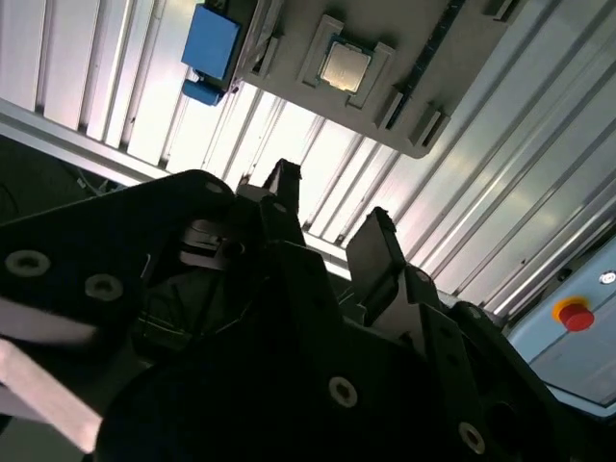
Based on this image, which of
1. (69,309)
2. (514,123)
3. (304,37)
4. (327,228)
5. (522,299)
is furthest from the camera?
(522,299)

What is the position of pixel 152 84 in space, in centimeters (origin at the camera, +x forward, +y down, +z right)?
(33.9, -12.9, -13.8)

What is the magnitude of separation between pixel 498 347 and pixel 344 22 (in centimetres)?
27.5

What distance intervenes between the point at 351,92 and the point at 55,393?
305 millimetres

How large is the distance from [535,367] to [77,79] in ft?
1.919

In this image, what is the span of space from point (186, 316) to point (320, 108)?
131.3 centimetres

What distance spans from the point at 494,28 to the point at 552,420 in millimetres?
306

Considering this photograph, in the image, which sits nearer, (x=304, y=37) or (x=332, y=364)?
(x=332, y=364)

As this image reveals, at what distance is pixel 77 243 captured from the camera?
0.074 metres

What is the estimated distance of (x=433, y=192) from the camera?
0.386 meters

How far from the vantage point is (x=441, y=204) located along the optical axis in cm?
39.2

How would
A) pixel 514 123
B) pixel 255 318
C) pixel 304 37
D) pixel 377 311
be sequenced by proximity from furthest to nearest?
pixel 514 123
pixel 304 37
pixel 377 311
pixel 255 318

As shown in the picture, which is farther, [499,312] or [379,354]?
[499,312]

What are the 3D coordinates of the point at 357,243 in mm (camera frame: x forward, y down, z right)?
(161, 6, 21)

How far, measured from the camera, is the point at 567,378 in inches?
18.57

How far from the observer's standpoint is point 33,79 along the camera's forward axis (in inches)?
13.39

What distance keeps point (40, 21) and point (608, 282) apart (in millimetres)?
580

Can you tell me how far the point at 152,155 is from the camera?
375 millimetres

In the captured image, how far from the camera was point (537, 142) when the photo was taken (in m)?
0.353

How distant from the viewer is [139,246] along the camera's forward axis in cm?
8.1

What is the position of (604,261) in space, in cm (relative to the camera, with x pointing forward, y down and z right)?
(37.5, 3.3, 29.7)

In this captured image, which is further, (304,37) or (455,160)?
(455,160)

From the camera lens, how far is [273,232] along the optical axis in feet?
0.340
